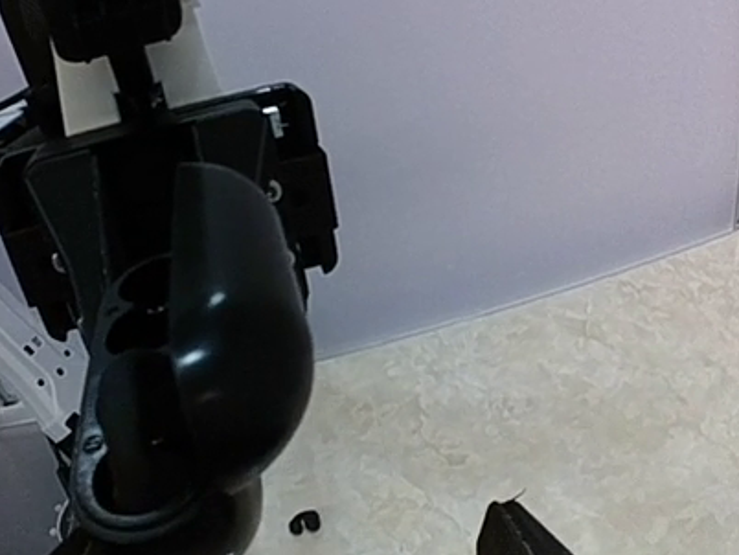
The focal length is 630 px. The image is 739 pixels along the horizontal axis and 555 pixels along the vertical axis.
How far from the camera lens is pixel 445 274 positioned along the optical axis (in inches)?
28.37

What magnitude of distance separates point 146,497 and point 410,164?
0.590 metres

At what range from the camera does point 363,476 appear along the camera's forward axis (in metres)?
0.547

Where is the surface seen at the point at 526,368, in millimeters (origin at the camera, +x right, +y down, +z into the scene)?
(157, 92, 613)

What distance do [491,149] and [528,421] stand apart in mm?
280

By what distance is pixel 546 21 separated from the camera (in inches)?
22.71

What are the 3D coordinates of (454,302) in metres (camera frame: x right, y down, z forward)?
(0.102, 0.030, 0.745)

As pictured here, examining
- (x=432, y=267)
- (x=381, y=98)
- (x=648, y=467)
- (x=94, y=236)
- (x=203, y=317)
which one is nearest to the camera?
(x=203, y=317)

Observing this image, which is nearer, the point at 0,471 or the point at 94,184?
the point at 94,184

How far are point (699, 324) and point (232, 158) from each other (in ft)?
1.965

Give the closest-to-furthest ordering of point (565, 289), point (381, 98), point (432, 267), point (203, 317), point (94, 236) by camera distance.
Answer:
1. point (203, 317)
2. point (94, 236)
3. point (381, 98)
4. point (432, 267)
5. point (565, 289)

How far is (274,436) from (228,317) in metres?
0.014

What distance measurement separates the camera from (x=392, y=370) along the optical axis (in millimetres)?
652

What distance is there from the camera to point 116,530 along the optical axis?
0.223 feet

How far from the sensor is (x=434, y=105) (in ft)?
1.991

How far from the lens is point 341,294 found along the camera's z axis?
71.0cm

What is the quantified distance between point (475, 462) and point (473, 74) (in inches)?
14.44

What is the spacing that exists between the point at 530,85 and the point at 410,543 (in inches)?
17.71

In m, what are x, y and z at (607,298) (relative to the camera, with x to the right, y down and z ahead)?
(0.266, 0.027, 0.670)

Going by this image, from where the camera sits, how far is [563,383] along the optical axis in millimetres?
587

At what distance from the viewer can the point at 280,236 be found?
0.088 m

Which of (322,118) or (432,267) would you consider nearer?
(322,118)
